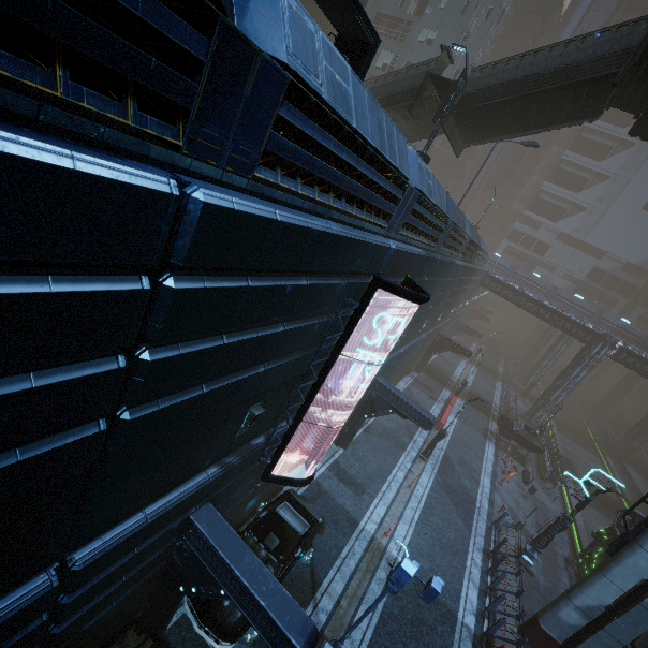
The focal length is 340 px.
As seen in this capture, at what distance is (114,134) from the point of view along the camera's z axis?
8.82 ft

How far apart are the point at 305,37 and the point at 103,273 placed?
3.58 m

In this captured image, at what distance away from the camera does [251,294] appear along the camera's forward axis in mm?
4697

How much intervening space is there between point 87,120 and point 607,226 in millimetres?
82925

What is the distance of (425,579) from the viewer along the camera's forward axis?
49.4 feet

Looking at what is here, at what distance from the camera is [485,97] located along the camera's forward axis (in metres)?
14.4

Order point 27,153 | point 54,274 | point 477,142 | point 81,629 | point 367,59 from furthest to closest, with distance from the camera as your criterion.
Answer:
point 477,142
point 367,59
point 81,629
point 54,274
point 27,153

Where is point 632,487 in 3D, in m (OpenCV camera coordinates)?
(32.78, 17.37, 37.05)

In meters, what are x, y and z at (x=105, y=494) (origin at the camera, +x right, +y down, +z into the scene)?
(-3.23, 2.51, 5.08)

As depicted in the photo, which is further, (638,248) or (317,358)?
(638,248)

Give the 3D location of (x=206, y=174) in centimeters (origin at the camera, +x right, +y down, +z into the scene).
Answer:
(-123, -156, 355)

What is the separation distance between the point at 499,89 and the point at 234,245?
15867 mm

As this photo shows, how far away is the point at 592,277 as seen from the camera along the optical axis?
65.4 meters

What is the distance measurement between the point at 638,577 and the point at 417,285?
45.6ft

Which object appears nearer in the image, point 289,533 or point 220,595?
point 220,595

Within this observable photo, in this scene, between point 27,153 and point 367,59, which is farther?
point 367,59

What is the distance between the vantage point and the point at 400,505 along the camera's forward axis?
18165 millimetres

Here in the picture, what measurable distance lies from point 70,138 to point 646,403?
10210 cm

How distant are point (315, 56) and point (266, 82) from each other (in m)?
1.25

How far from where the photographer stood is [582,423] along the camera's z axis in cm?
5220

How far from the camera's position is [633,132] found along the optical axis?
49.9ft

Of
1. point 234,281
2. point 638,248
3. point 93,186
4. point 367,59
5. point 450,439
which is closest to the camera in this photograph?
point 93,186

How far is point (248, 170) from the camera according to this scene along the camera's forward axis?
3.97 metres
